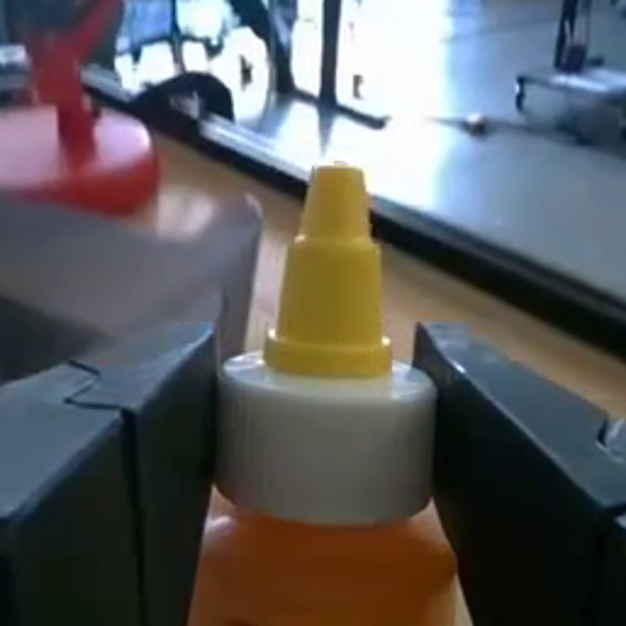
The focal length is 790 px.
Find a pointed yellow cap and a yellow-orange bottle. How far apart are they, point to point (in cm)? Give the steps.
Pointed yellow cap: at (325, 344), depth ≈ 9.0 cm
Yellow-orange bottle: at (325, 563), depth ≈ 8.6 cm
Offset in the image plane ≈ 2.3 cm
Depth offset = 9.0 - 8.6 = 0.4 cm
Total distance = sqrt(offset in the image plane^2 + depth offset^2) = sqrt(2.3^2 + 0.4^2) = 2.3 cm
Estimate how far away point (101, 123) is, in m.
0.540
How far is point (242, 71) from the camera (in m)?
3.558
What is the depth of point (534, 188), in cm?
253.9
